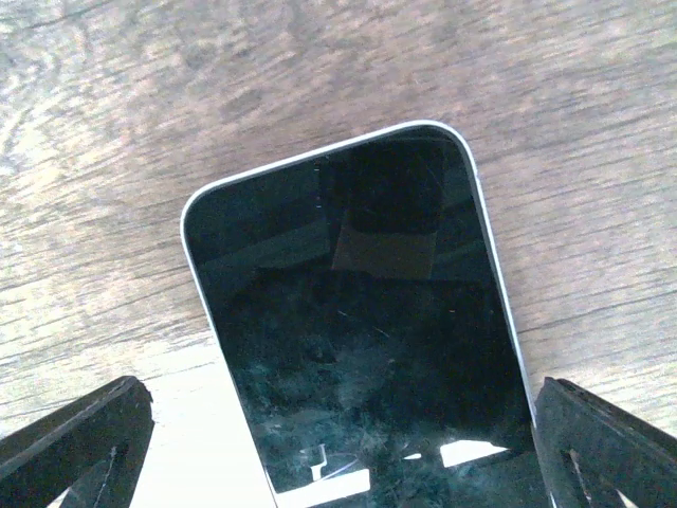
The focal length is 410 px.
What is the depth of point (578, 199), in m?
0.10
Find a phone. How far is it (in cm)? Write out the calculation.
Position in the image: (344, 264)
Endpoints: (231, 374), (508, 306)
Apparent span = √((508 − 231)² + (374 − 306)²) = 285 px
Physical span ≈ 7.3 cm
Distance from the camera = focal length × physical span ÷ apparent span = 410 × 7.3 ÷ 285 = 10.5 cm
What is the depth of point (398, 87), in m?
0.10
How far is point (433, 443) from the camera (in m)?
0.11
